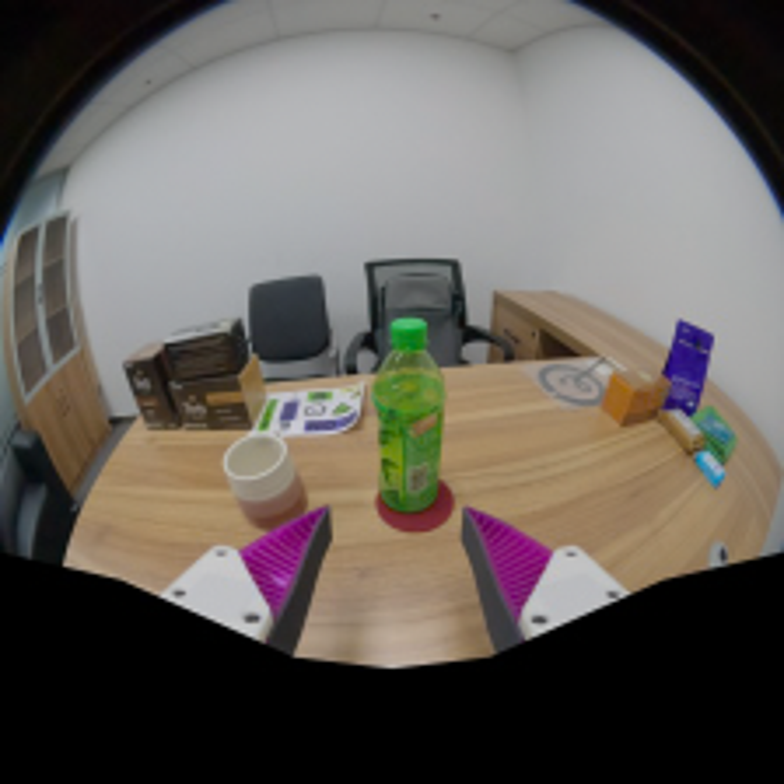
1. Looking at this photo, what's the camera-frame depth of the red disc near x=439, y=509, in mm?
318mm
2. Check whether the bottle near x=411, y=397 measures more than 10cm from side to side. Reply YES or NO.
NO
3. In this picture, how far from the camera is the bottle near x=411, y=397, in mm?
255mm
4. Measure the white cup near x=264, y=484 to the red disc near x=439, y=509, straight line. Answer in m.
0.187m
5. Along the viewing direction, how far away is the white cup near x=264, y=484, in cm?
27.1cm
